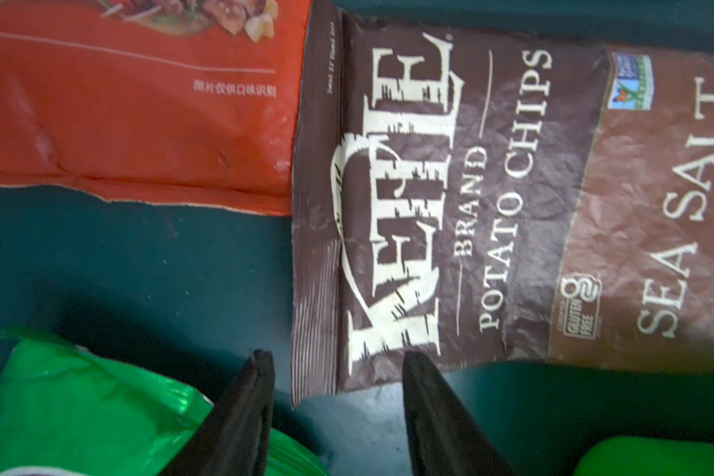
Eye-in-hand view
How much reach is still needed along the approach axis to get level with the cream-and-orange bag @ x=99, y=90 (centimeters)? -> approx. 5.6 cm
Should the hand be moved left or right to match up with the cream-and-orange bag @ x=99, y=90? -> left
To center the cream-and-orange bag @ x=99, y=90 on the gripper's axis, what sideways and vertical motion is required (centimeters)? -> 9.0 cm to the left, 7.1 cm up
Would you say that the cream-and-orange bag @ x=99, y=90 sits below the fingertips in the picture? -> no
